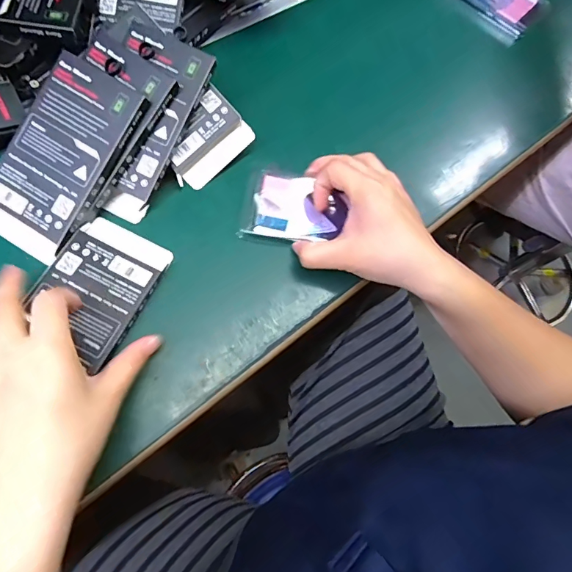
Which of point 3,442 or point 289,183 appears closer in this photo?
point 3,442

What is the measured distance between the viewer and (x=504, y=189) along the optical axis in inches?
27.83

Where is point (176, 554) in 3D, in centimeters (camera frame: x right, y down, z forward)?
(-12.0, 28.7, 47.3)

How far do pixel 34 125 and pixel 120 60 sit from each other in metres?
0.085

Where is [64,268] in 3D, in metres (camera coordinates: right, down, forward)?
(-0.172, -0.014, 0.313)

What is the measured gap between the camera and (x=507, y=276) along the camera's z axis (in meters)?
1.114

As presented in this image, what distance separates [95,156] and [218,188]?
10.8cm

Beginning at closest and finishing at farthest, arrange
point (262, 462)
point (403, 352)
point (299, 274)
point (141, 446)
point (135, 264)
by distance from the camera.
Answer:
point (141, 446), point (135, 264), point (299, 274), point (403, 352), point (262, 462)

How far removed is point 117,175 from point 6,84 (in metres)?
0.130

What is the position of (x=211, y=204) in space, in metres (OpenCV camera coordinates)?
(-0.069, -0.074, 0.369)

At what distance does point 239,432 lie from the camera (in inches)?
38.49

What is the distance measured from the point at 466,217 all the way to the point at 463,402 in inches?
27.97

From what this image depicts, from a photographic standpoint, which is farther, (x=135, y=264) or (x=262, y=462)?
(x=262, y=462)

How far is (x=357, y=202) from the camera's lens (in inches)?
12.80

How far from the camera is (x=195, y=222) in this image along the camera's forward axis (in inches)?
14.28

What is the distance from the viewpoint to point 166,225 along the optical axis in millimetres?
355

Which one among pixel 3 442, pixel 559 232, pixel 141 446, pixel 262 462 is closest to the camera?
pixel 3 442

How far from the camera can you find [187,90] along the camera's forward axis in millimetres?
332

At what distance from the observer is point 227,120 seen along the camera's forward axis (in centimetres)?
35.8

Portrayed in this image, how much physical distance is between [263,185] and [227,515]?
0.391 m

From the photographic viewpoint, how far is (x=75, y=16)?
32.7cm

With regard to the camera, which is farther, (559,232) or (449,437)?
(559,232)

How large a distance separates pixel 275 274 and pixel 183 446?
691 millimetres
